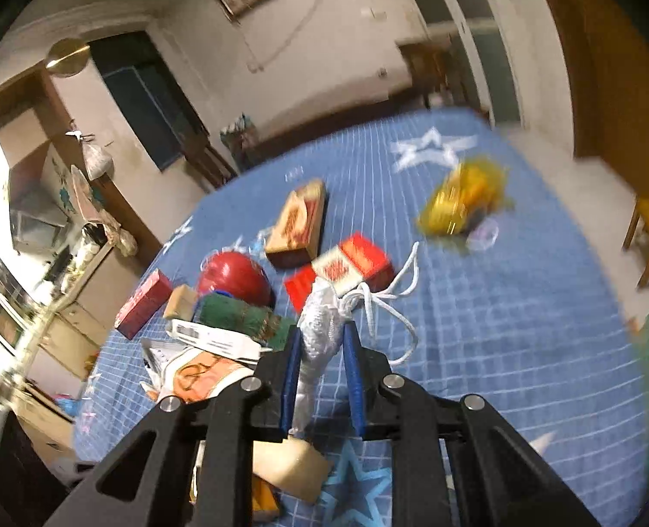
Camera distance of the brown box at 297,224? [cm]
28.7 centimetres or so.
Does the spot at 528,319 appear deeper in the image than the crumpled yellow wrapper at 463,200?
Nope
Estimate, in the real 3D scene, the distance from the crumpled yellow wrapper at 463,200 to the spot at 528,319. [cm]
Just about 11.8 centimetres.
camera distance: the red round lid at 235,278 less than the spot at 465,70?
Yep
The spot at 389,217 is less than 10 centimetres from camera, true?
Nope
